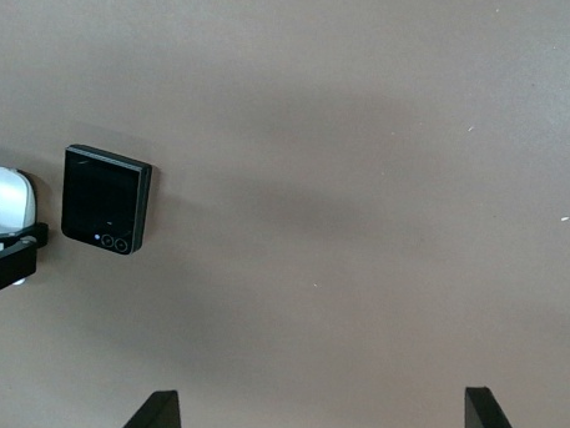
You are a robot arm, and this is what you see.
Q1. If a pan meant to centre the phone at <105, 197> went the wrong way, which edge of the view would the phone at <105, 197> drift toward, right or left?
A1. left

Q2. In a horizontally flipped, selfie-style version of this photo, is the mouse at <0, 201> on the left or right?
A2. right

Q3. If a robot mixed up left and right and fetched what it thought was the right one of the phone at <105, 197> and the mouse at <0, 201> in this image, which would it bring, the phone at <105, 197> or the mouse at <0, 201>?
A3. the mouse

